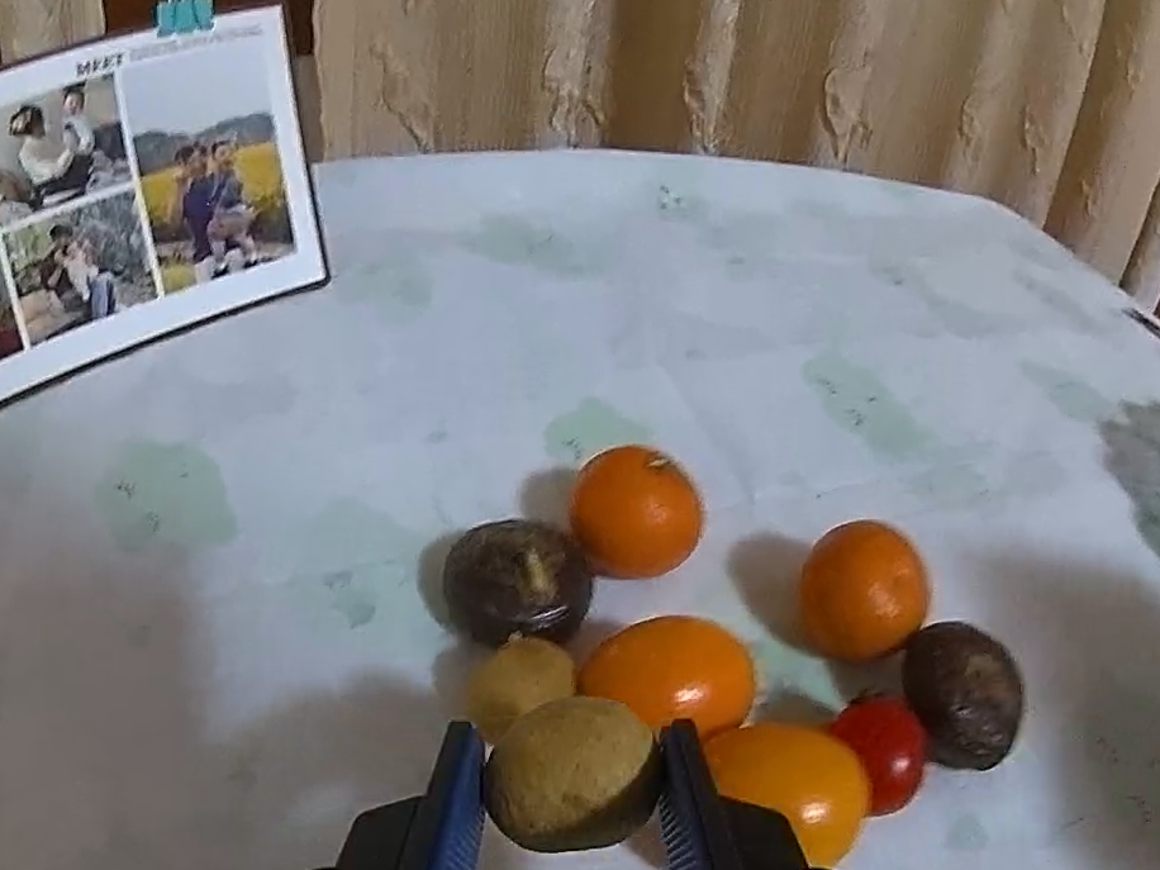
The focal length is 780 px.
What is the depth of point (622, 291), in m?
0.362
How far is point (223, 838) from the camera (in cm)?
16.1
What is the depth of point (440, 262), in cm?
37.1
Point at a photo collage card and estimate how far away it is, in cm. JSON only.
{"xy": [69, 208], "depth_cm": 25.7}
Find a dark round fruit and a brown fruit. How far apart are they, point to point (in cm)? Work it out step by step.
Dark round fruit: at (512, 574), depth: about 20.0 cm
Brown fruit: at (575, 774), depth: about 10.9 cm
Difference across the image: about 3.0 cm
Depth difference = 20.0 - 10.9 = 9.1 cm
Straight-line distance = sqrt(difference across the image^2 + depth difference^2) = sqrt(3.0^2 + 9.1^2) = 9.6 cm
